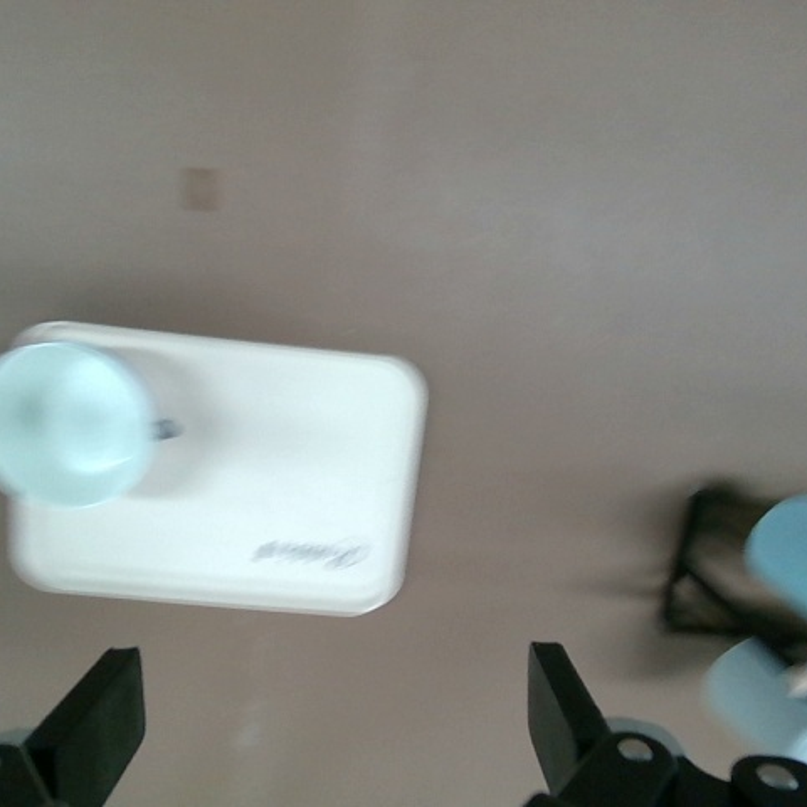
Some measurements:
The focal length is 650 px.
Are my finger tips less than 30cm off from the tray at <290, 490>? (yes/no)
No
